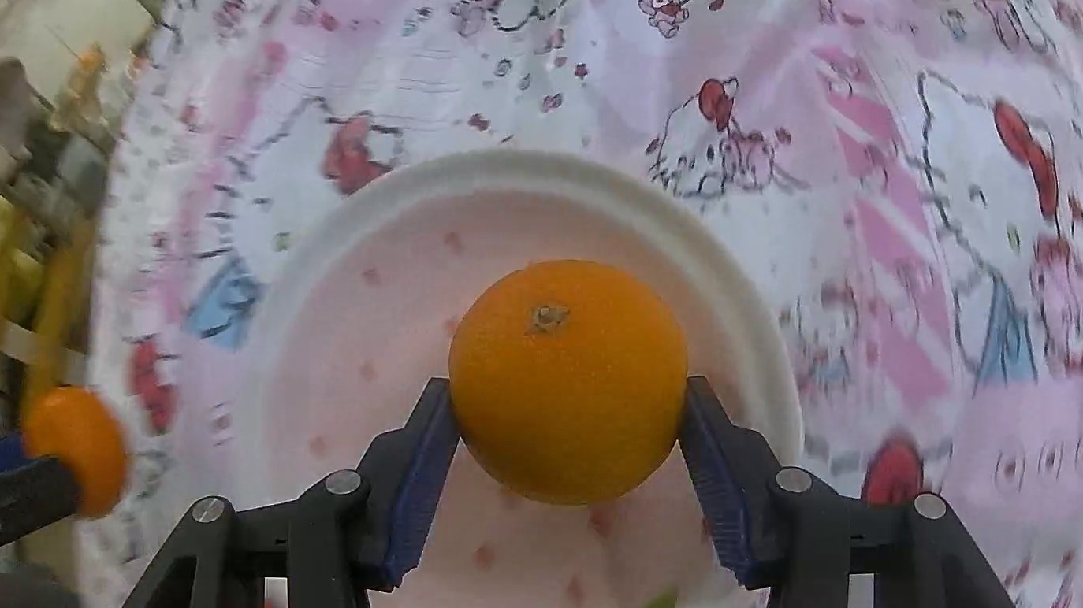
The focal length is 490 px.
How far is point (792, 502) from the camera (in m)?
0.068
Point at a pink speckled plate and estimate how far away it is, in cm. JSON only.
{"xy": [352, 329], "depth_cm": 17.6}
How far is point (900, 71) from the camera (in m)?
0.169
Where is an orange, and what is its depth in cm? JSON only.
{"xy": [567, 365], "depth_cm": 9.7}
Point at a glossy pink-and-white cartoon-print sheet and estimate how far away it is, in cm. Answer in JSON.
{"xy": [917, 83], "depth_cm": 16.2}
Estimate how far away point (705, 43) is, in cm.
19.5
